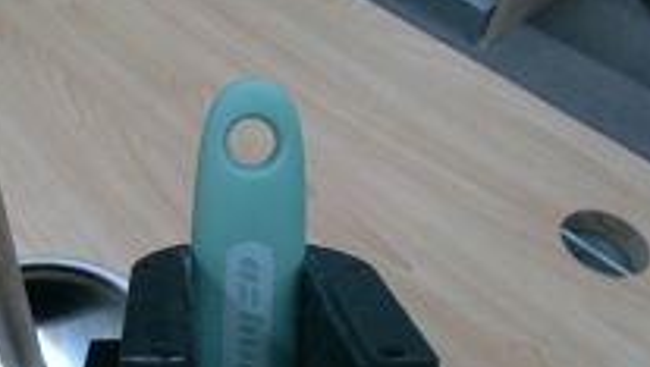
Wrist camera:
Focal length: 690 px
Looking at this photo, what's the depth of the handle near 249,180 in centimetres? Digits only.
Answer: 9.6
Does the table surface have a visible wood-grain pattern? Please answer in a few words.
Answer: Yes, it does.
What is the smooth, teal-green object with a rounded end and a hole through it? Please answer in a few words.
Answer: The handle of a utensil or tool
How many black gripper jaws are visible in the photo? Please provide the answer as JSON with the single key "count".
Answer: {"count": 2}
